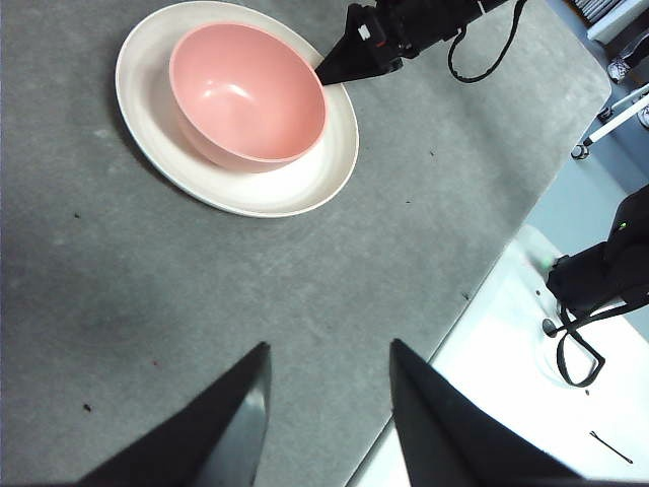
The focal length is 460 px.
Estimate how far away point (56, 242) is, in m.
0.294
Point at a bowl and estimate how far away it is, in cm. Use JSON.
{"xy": [248, 91], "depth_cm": 41.1}
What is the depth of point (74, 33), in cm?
36.1
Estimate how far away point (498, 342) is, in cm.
44.1
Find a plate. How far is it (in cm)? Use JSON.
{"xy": [305, 183], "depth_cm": 40.2}
